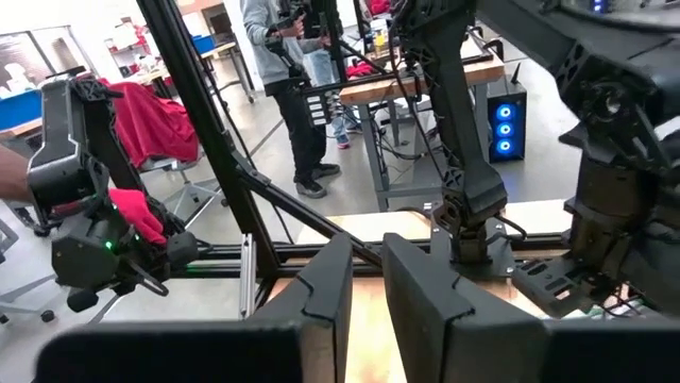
### Compute the depth of the spot at pixel (439, 46) in camera coordinates. (in cm) Round it. Reply in plain English.
39 cm.

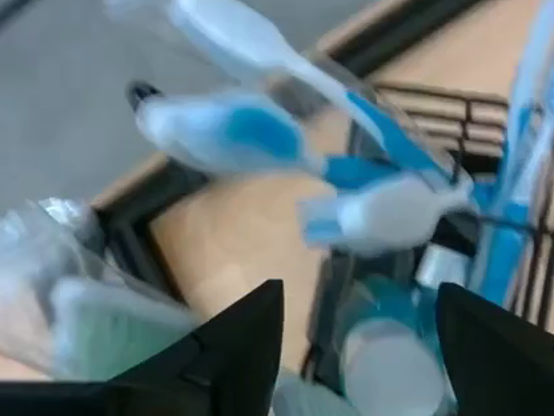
### Compute the depth of the spot at pixel (277, 232) in camera coordinates. (in cm) Round it. Reply in plain English.
26 cm.

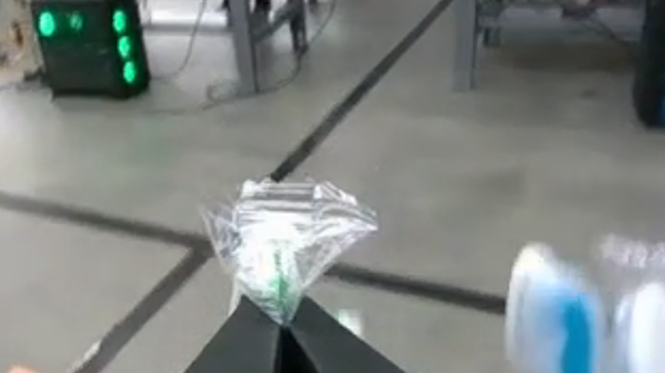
### Compute the depth of the spot at pixel (265, 122) in camera coordinates. (in cm) Round it. Reply in plain English.
278 cm.

